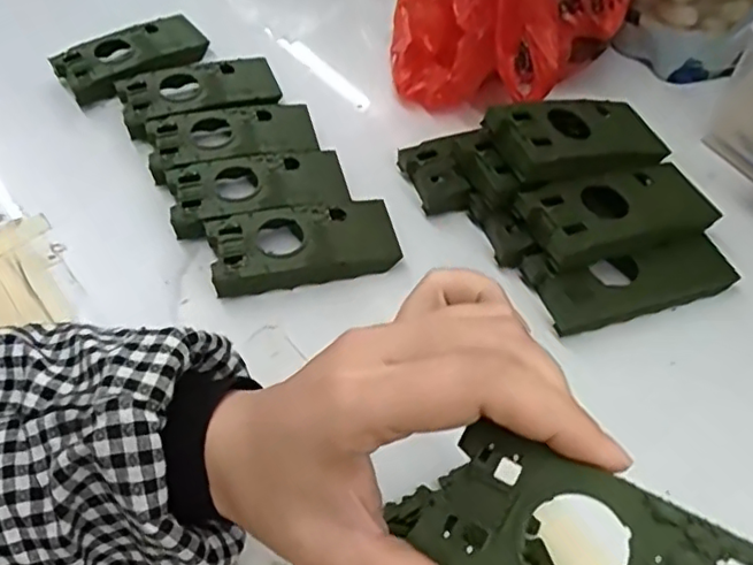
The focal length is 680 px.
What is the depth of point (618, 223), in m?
0.355
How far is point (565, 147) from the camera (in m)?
0.366
